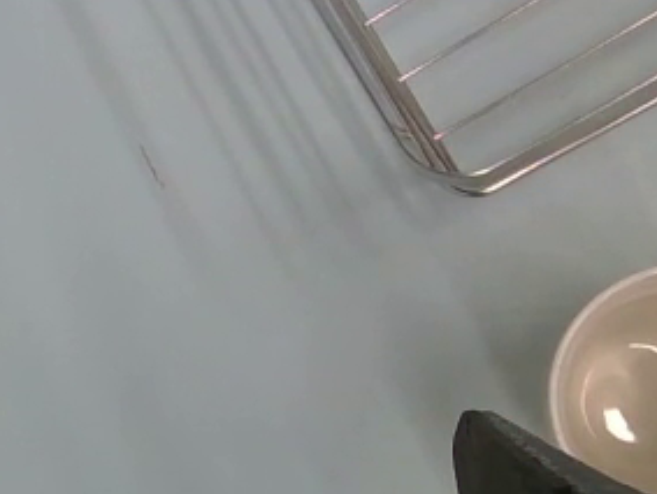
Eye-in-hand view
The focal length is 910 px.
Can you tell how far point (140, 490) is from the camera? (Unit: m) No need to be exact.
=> Close to 0.40 m.
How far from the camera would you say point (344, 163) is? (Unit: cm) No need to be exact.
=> Somewhere near 41 cm.
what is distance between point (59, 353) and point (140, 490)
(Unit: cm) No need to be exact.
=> I'd say 8 cm.
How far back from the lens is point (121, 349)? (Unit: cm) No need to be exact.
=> Looks like 41 cm.
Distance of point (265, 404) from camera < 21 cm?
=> no
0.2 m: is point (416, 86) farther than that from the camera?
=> yes
